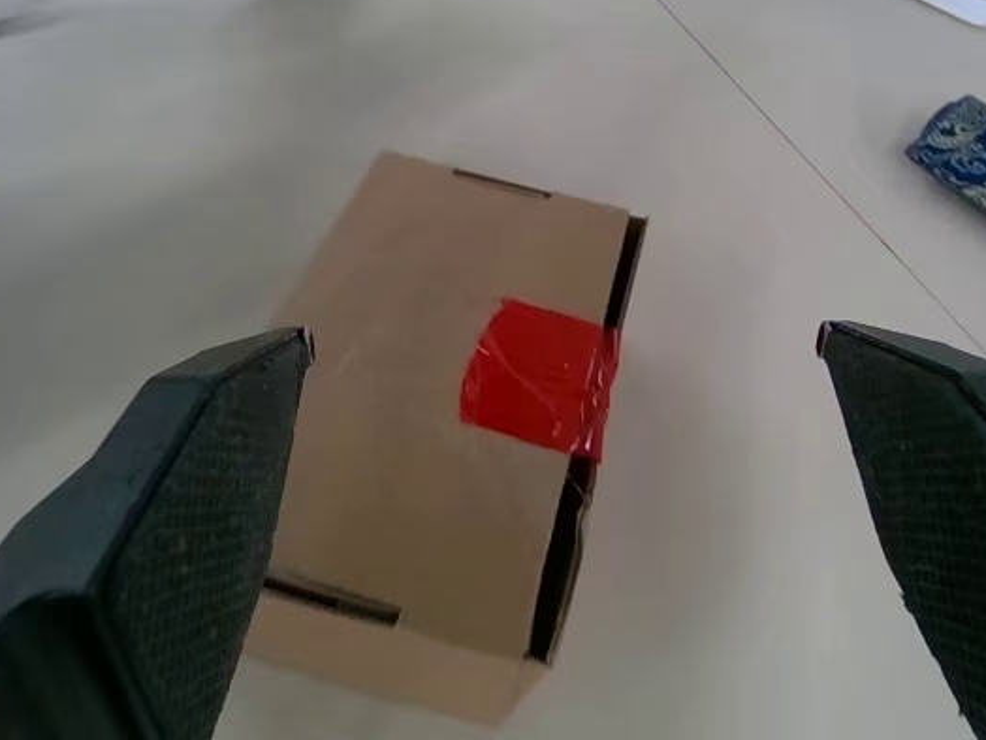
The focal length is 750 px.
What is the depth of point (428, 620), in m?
0.156
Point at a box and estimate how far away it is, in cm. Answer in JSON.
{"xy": [463, 296], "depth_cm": 21.5}
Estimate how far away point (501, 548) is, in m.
0.166
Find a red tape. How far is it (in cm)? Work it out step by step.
Position in the image: (539, 377)
Edge pixels: (473, 357), (608, 396)
Apparent size = √((608 - 473)² + (396 - 357)²) = 141 px
True size ≈ 3.8 cm
Depth = focal length · true size / apparent size = 750 · 3.8 / 141 = 20.2 cm
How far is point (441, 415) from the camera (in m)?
0.189
